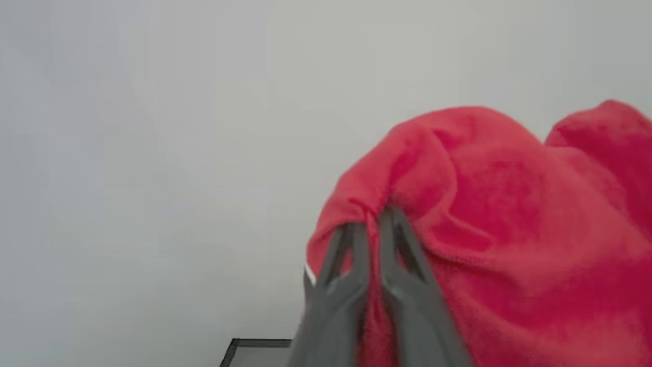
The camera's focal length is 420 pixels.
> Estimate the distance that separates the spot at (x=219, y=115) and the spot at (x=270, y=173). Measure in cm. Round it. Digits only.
11
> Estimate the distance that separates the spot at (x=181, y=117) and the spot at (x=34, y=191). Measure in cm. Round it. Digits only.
20
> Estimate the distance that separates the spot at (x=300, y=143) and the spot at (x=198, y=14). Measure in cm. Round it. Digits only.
20
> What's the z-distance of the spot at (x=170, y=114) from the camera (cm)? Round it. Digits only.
58
